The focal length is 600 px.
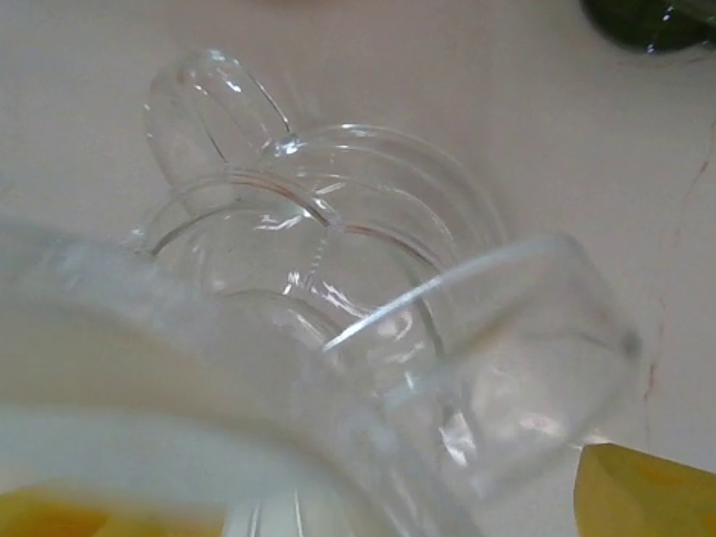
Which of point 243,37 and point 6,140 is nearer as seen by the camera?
point 243,37

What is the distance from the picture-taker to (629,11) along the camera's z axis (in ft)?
0.580

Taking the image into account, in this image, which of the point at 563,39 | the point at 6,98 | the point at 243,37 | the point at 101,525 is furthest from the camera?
the point at 6,98

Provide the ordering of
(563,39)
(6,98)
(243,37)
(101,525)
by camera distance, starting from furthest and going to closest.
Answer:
(6,98) → (243,37) → (563,39) → (101,525)

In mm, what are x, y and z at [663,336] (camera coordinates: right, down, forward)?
(107, 24, 205)

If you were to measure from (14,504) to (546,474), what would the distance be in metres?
0.197

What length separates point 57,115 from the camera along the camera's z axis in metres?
0.239

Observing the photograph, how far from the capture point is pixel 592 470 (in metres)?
0.086

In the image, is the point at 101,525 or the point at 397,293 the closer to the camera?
the point at 101,525

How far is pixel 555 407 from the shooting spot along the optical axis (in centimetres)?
21.3

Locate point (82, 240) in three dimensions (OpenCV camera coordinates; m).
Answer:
(-0.109, -0.011, 0.245)

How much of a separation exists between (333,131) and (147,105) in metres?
0.073

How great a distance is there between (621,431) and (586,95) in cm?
12.1

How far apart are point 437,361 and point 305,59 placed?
0.376ft

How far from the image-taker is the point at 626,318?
0.207 metres

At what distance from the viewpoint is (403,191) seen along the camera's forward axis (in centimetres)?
21.5

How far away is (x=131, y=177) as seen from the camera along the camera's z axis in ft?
0.780

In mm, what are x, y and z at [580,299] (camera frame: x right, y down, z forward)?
(78, 11, 207)

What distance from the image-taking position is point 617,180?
0.649 feet

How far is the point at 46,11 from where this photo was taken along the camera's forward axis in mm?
231

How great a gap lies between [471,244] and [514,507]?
0.105 meters

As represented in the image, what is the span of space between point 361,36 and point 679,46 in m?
0.103

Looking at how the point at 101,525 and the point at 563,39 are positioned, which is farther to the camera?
the point at 563,39
